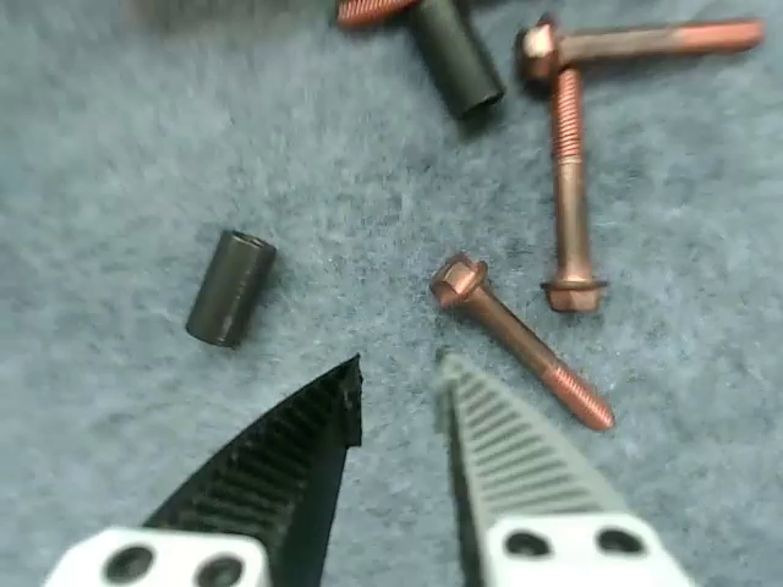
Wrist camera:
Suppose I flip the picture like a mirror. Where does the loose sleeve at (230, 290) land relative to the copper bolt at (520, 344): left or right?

Right.

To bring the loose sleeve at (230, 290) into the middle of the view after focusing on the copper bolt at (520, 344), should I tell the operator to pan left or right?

Left.

